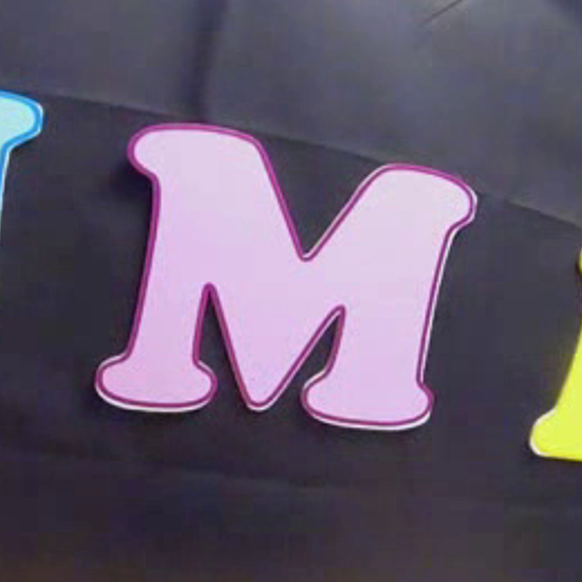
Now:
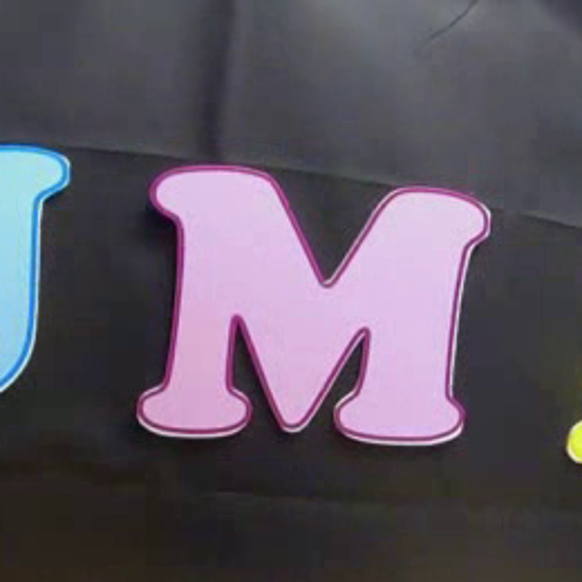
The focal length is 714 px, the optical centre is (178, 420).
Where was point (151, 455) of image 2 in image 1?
[105, 428]
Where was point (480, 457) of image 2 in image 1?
[442, 445]
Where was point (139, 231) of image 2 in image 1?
[112, 189]
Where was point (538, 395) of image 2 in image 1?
[507, 385]
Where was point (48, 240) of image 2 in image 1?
[12, 192]
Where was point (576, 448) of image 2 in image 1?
[539, 441]
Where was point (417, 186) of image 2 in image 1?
[405, 164]
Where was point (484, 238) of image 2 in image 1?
[468, 222]
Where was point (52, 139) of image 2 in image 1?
[27, 86]
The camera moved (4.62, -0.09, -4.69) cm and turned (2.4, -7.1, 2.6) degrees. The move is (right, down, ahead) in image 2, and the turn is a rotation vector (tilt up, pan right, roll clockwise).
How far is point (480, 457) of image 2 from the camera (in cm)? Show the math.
Same point in image 1: (442, 445)
Lens distortion: too large to triangulate
Depth ≈ 78.6 cm
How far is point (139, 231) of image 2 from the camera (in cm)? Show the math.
Same point in image 1: (112, 189)
Lens distortion: too large to triangulate
Depth ≈ 71.1 cm
